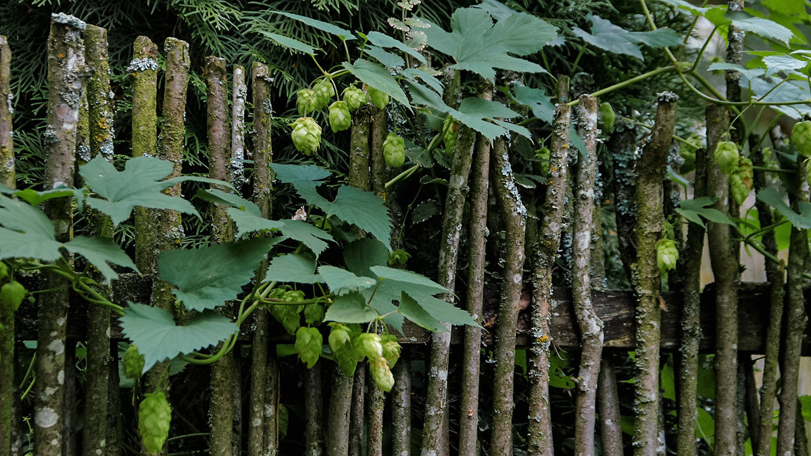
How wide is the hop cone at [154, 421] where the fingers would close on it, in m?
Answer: 0.026 meters wide.
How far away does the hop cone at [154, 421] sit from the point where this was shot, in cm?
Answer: Depth: 63.1 centimeters.
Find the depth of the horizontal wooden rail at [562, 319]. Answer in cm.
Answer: I'd say 81.0 centimeters.
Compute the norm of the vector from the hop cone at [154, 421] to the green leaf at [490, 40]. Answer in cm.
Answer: approx 44.8 centimeters
